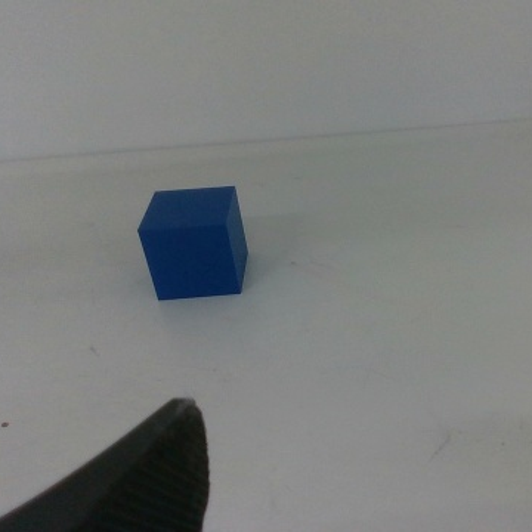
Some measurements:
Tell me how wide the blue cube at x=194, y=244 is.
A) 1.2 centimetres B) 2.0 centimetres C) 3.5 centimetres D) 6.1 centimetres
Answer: D
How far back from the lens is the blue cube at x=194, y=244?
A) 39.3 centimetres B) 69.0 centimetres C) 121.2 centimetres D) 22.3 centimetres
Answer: A
